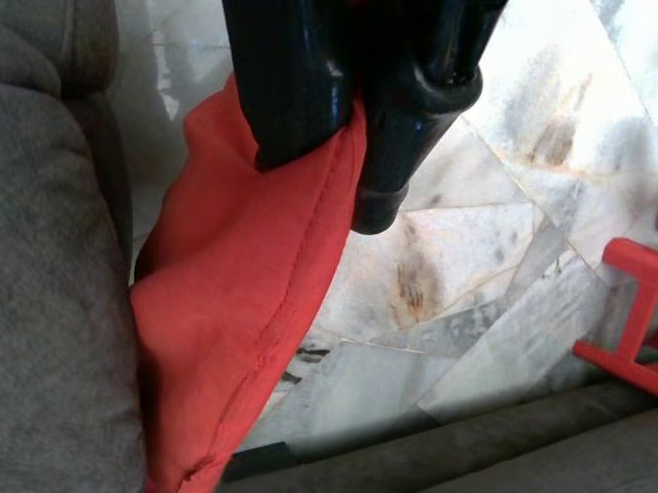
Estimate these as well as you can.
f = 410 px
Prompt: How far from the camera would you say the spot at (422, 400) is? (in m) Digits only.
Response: 0.961

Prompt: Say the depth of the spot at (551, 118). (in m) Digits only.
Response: 0.811

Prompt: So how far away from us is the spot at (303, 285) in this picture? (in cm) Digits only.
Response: 6.9

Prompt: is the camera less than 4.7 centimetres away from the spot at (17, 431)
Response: No

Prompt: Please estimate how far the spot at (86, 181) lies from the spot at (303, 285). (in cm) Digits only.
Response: 12.5

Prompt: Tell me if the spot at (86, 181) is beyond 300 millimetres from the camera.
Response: No

